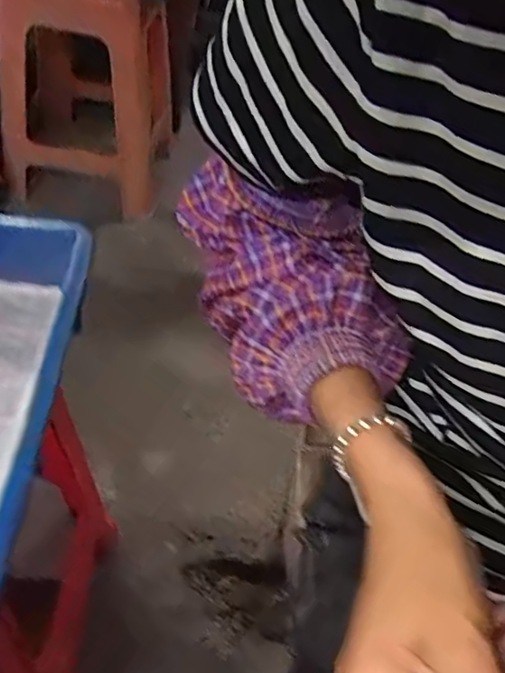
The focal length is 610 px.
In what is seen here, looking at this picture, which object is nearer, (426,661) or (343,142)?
(426,661)

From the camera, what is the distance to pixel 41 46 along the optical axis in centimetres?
134.0

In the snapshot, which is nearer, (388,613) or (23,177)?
(388,613)

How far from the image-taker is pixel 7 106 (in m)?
1.29

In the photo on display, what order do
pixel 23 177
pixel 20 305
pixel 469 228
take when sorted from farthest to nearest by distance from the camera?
pixel 23 177 > pixel 20 305 > pixel 469 228

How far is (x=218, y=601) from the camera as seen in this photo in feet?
2.90

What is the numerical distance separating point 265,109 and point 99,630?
76.7cm

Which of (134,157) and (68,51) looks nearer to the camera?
(134,157)

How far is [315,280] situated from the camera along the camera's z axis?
34.0 cm

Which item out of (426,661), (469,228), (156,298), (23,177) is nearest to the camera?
(426,661)

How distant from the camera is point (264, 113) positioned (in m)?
0.29

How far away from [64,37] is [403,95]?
138.9 centimetres

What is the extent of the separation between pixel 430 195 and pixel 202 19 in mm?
1545

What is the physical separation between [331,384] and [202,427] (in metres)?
0.87

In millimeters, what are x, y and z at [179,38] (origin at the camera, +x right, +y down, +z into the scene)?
(-180, -738, 1524)

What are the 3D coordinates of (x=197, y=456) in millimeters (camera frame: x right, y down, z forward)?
(-100, 220, 1110)

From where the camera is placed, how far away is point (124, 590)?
86.2cm

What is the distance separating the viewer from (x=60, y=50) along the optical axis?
139.5cm

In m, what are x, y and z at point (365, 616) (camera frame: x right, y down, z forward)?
(0.045, 0.112, 0.240)

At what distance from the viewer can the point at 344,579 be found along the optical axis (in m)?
0.38

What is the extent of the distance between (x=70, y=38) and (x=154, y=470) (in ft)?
3.33

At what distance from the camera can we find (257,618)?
0.87 metres
